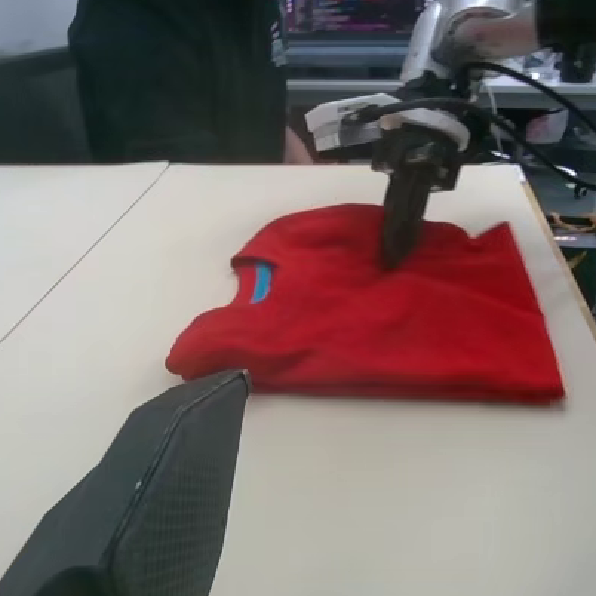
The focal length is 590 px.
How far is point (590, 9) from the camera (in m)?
0.37
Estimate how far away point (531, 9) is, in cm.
38.8
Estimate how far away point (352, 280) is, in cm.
40.5
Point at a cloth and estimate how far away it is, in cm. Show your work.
Location: (181, 61)
Opposite edges: (77, 73), (283, 73)
Apparent size = 283 - 77 = 206 px
True size ≈ 29.6 cm
Distance from the camera = focal length × true size / apparent size = 590 × 29.6 / 206 = 84.8 cm
